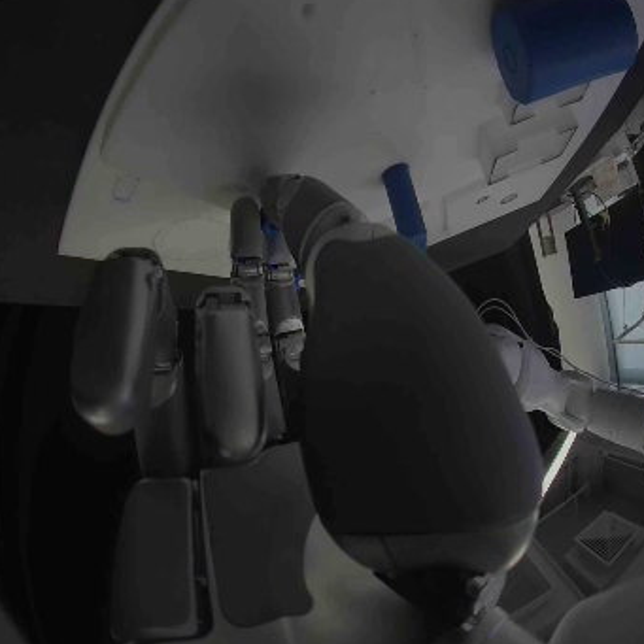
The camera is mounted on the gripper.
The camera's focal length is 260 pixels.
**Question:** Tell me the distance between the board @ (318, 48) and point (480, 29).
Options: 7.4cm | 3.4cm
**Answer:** 7.4cm

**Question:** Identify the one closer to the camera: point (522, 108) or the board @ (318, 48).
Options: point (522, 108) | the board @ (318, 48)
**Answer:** the board @ (318, 48)

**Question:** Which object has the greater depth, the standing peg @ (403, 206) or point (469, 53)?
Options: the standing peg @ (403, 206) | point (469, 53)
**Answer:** the standing peg @ (403, 206)

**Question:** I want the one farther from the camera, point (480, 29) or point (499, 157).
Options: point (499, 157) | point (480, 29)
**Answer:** point (499, 157)

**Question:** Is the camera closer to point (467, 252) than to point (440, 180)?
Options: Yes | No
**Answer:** No

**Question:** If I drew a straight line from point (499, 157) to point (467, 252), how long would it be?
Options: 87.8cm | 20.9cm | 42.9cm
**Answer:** 42.9cm

